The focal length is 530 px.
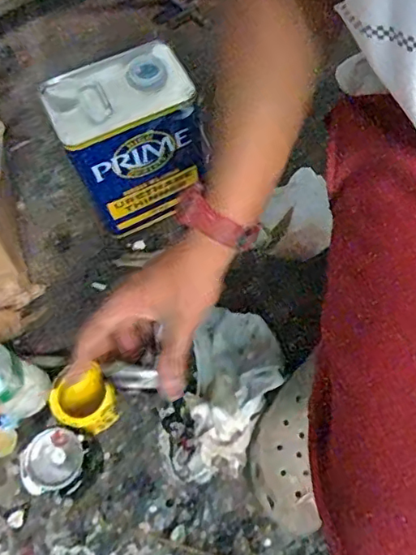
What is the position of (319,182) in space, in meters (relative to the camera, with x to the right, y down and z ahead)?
(0.182, -0.156, 0.847)

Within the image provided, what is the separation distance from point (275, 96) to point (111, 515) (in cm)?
53.4

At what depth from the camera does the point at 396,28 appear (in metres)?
0.259

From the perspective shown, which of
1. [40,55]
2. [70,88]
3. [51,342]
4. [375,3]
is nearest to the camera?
[375,3]

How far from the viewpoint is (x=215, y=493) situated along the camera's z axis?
697 millimetres

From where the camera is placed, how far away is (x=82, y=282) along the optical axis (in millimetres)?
800

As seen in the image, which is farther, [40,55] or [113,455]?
[40,55]

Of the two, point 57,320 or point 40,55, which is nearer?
point 57,320

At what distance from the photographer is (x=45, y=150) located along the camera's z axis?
886 millimetres

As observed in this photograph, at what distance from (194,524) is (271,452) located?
0.124 meters

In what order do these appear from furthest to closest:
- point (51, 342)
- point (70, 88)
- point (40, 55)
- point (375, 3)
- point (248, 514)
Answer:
point (40, 55) → point (51, 342) → point (248, 514) → point (70, 88) → point (375, 3)

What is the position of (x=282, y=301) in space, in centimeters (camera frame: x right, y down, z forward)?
(10.8, 3.0, 76.7)

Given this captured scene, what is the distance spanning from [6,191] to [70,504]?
439 mm

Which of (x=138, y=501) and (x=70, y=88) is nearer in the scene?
(x=70, y=88)

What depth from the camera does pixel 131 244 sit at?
81.8 centimetres

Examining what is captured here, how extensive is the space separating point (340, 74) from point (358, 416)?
0.997 feet

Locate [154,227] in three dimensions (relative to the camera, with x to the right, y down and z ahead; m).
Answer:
(-0.080, -0.081, 0.825)

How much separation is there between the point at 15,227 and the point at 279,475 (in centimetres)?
49.6

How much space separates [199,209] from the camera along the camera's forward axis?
0.460 meters

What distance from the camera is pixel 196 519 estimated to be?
689 millimetres

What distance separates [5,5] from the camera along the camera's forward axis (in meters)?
0.806

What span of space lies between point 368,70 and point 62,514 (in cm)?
60.7

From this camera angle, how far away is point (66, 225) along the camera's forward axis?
2.721 feet
